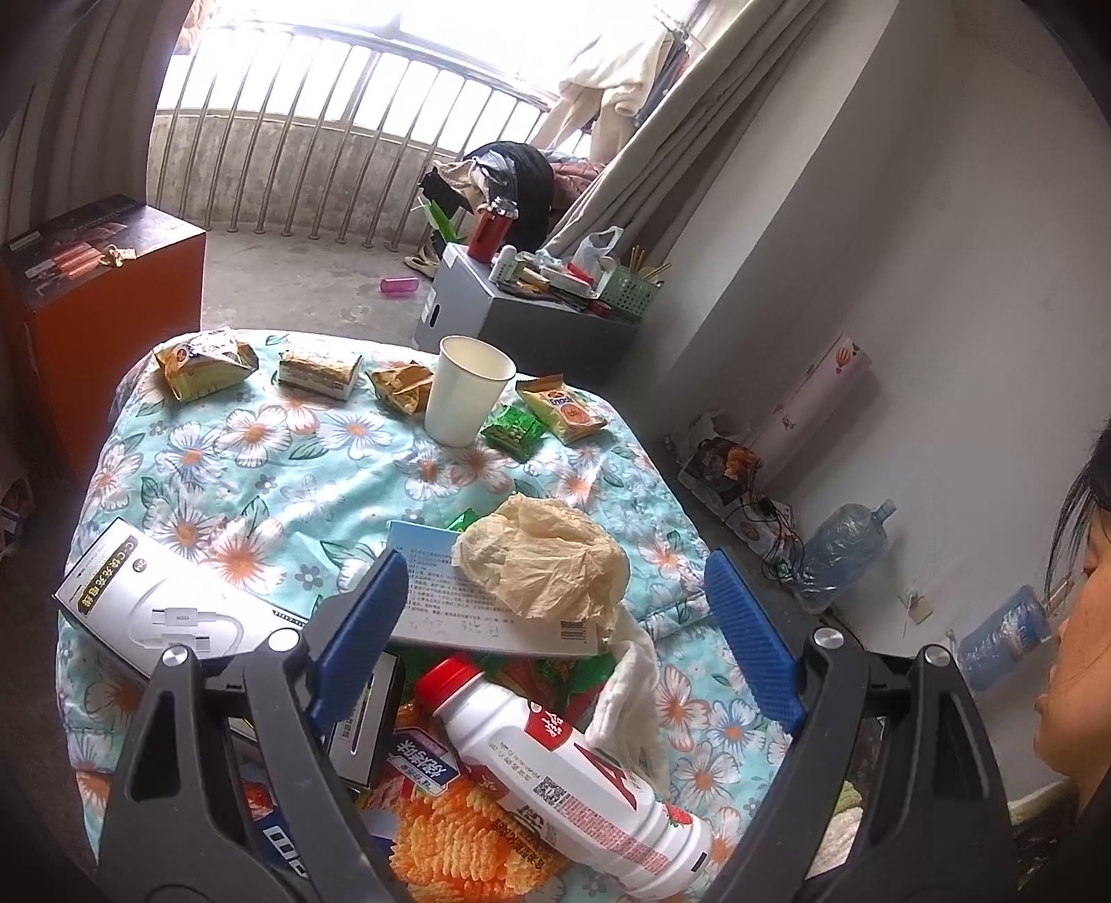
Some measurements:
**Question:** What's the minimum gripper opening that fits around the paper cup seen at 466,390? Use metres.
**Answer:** 0.059 metres

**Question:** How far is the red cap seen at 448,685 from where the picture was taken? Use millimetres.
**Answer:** 194 millimetres

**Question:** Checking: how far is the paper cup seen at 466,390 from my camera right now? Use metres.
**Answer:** 0.353 metres

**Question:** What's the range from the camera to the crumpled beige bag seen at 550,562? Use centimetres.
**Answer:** 24.4 centimetres

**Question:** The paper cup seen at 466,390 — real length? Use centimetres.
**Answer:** 10.4 centimetres

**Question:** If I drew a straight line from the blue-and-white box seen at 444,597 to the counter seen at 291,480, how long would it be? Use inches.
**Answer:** 6.1 inches

